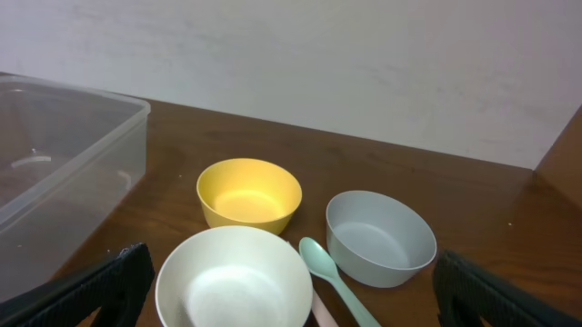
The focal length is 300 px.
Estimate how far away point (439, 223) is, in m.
0.42
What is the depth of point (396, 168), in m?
0.54
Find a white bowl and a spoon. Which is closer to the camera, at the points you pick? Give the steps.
White bowl: at (380, 236), depth ≈ 37.1 cm
Spoon: at (320, 262), depth ≈ 31.4 cm
Depths: 31.4 < 37.1
Closer to the camera: spoon
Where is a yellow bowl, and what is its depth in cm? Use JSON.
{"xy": [249, 191], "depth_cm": 39.3}
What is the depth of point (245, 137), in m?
0.54
